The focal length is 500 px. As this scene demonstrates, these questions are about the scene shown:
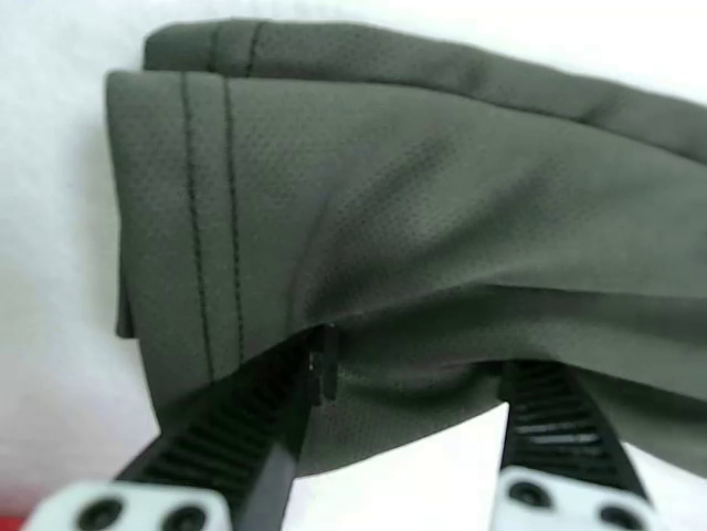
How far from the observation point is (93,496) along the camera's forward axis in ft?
0.24

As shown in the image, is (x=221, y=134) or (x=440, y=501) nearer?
(x=221, y=134)

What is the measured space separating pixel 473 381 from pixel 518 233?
0.04 metres

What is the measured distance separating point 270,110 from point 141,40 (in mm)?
28

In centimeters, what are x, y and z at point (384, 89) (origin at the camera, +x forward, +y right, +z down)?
(9.9, 0.6, -3.5)

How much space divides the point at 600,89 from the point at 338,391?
0.294 ft

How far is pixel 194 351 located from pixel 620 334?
99 millimetres

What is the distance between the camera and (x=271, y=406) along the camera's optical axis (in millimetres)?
99

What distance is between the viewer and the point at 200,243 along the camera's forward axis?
100 mm

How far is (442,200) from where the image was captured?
0.336ft

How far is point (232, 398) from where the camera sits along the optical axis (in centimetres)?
9.9

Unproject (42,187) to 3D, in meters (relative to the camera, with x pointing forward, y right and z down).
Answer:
(0.105, -0.065, -0.017)

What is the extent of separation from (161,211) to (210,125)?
0.02 metres

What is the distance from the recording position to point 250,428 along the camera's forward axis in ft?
0.30

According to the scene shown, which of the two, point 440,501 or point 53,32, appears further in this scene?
point 440,501

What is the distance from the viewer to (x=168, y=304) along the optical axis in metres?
0.10

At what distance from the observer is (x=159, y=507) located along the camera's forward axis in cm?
7.1

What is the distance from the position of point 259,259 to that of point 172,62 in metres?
0.04

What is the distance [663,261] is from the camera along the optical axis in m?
0.11

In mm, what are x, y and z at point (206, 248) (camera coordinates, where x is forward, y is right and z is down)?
(101, -30, -4)

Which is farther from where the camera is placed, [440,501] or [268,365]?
[440,501]
